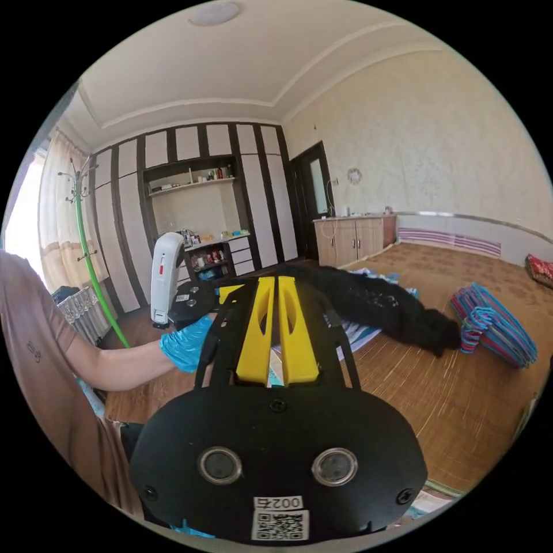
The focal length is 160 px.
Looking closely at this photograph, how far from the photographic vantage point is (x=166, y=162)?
209.0cm

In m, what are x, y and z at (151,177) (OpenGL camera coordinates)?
(-2.536, 2.027, -2.216)

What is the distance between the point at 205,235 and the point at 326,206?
2.551m

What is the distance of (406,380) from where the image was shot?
0.933ft

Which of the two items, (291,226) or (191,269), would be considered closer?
(191,269)

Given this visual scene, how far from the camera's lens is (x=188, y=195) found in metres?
2.828

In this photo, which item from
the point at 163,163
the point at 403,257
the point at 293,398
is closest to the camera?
the point at 293,398

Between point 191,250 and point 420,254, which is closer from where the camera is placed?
point 420,254

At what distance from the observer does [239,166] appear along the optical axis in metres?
2.747

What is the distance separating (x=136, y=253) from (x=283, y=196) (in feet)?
10.657

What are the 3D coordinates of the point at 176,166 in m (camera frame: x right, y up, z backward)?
(-1.965, 2.173, -2.283)

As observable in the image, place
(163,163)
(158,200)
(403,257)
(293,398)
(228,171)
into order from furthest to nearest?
(228,171)
(158,200)
(163,163)
(403,257)
(293,398)

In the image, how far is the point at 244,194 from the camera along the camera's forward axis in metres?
2.950

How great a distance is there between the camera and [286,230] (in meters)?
3.547

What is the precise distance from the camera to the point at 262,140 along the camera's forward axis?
2.761 m

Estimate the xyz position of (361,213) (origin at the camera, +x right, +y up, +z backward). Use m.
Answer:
(1.304, 1.021, -2.220)

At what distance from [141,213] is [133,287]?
141.7 centimetres

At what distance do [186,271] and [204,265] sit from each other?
403 mm

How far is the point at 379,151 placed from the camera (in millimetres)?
1543

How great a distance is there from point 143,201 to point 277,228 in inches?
110.99

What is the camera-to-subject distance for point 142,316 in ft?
7.905

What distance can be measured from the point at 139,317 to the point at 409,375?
374.6 centimetres
